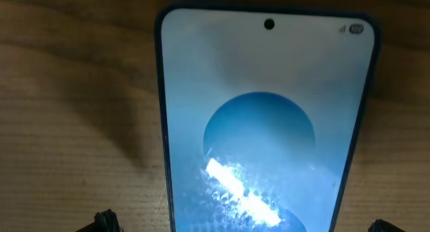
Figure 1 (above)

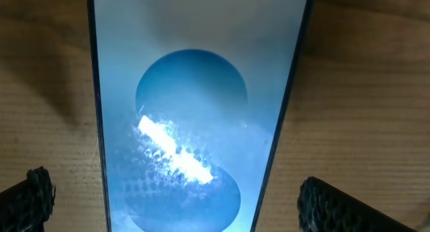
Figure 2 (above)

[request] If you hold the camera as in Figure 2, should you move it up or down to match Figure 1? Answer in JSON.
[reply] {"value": "up"}
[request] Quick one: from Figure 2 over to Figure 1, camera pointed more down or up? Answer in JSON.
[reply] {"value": "up"}
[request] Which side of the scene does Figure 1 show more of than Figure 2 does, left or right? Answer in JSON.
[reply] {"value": "left"}
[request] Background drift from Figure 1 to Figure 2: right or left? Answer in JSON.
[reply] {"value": "left"}
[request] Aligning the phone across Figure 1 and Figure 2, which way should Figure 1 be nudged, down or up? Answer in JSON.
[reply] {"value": "up"}
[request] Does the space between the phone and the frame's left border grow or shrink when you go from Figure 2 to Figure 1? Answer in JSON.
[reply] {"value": "grow"}
